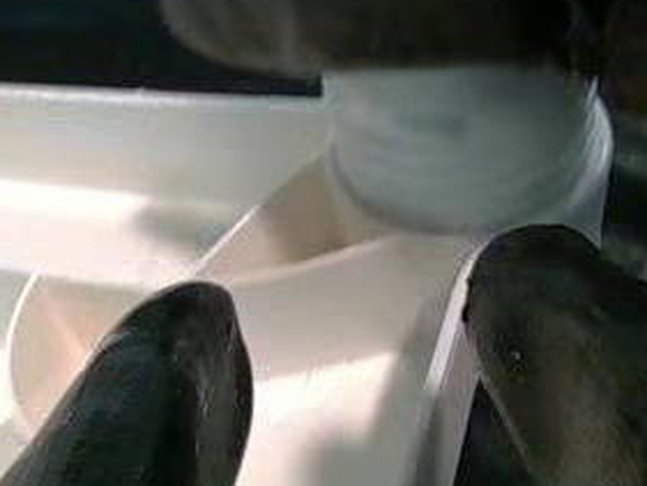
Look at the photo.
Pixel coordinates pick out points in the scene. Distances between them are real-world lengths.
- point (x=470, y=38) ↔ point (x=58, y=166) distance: 0.14 m
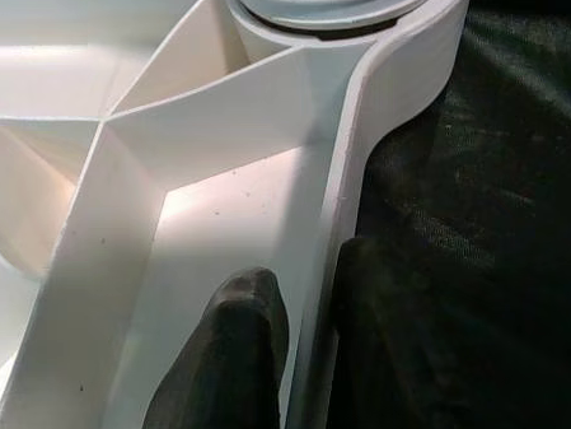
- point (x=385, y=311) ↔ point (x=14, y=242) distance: 0.10 m
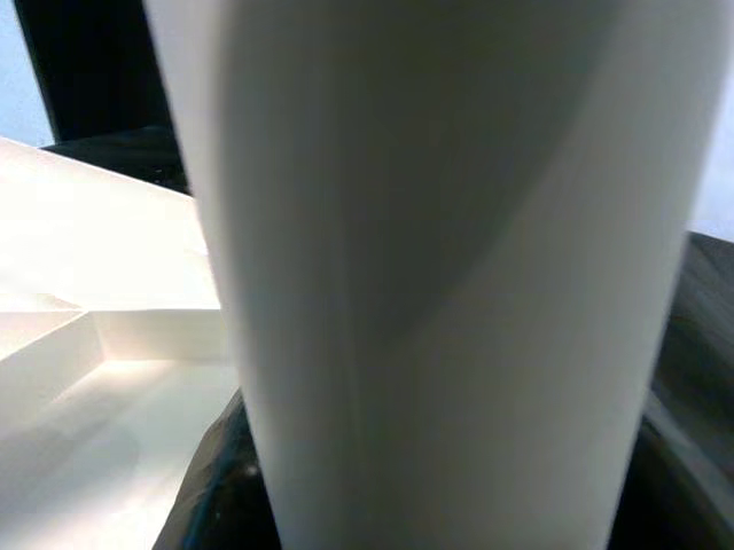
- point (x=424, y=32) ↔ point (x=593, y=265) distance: 0.03 m
